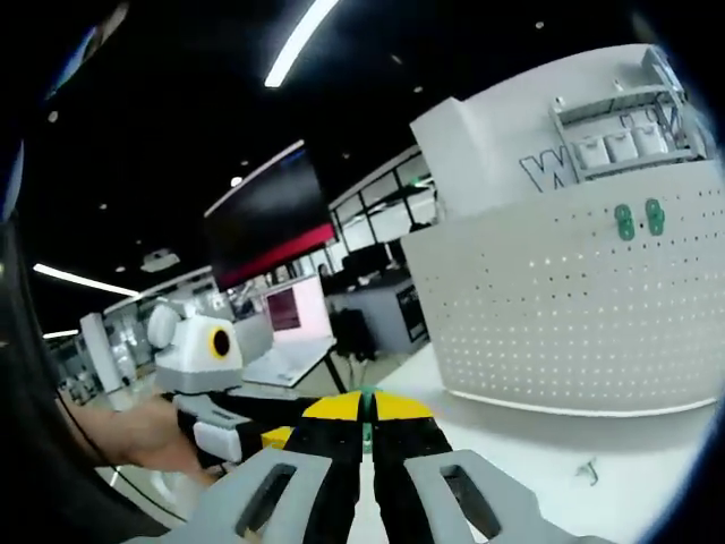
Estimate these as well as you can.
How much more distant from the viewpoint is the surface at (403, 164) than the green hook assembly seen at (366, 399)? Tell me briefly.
368.7 cm more distance.

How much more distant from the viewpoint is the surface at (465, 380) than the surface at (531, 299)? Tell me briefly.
15.3 cm more distance.

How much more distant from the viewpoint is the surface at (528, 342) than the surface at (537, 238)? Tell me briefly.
5.3 cm more distance.

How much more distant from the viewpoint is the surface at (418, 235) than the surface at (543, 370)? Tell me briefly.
12.9 cm more distance.

